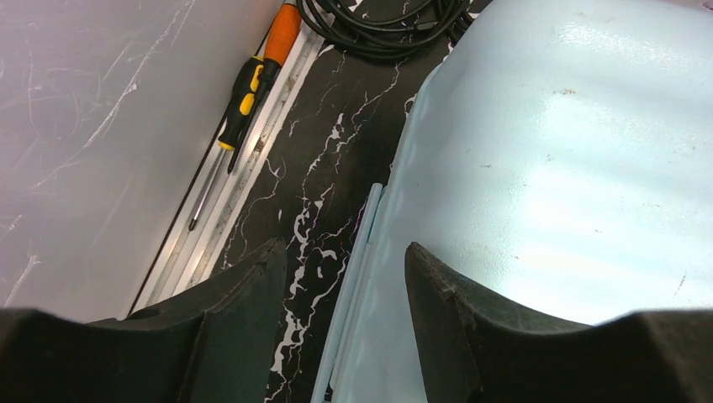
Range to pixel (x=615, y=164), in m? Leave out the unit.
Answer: 0.174
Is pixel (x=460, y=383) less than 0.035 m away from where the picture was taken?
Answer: no
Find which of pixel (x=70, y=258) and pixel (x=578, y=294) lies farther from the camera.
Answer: pixel (x=70, y=258)
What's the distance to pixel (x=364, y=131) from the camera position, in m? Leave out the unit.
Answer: 0.358
